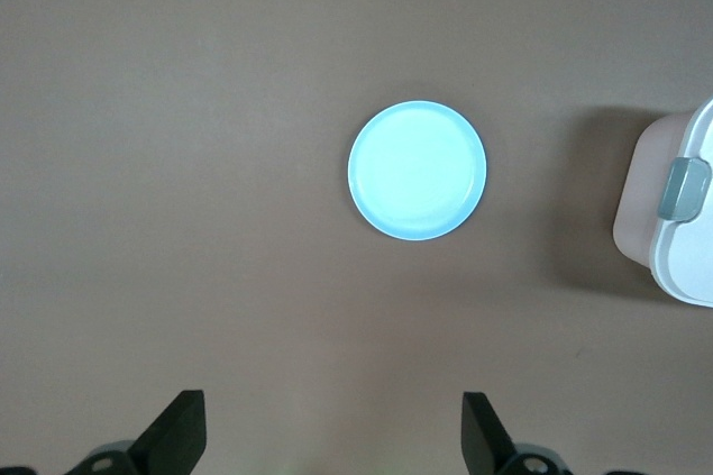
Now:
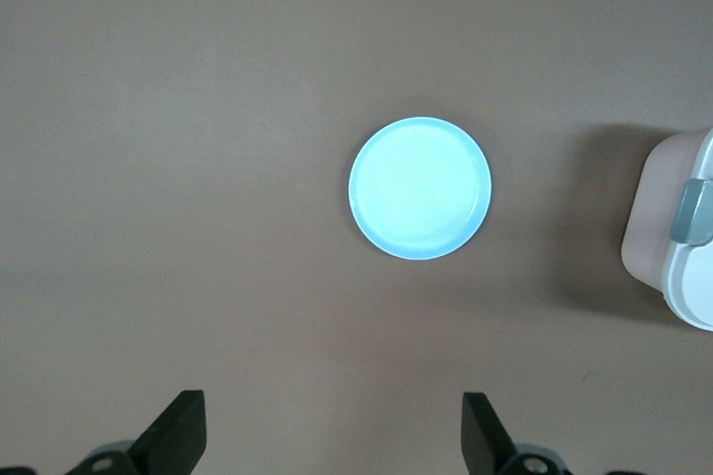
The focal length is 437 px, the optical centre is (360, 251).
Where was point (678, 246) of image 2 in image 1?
[665, 223]
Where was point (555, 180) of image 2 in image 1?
[548, 161]
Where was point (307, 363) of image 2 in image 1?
[309, 342]
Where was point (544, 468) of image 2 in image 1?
on the gripper
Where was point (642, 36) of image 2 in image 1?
[634, 19]
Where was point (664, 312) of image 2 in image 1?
[652, 288]
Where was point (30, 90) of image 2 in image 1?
[35, 77]
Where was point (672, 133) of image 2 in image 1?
[661, 114]
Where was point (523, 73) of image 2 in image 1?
[518, 57]
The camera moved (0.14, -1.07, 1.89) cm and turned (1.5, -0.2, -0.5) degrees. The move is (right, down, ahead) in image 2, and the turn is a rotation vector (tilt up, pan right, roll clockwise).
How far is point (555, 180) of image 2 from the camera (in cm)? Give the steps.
Match in image 1: (548, 161)
Lens distortion: small
Corrected for the turn = (548, 161) rotated by (-1.5, 0.2, 0.5) degrees = (550, 174)
Disparity in y = 174 - 180 = -6 px, too small to triangulate
Estimated depth: about 58.1 cm
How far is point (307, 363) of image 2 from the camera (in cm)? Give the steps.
Match in image 1: (309, 342)
Lens distortion: small
Corrected for the turn = (309, 342) rotated by (-1.5, 0.2, 0.5) degrees = (309, 354)
Disparity in y = 354 - 363 = -9 px, too small to triangulate
Estimated depth: about 64.2 cm
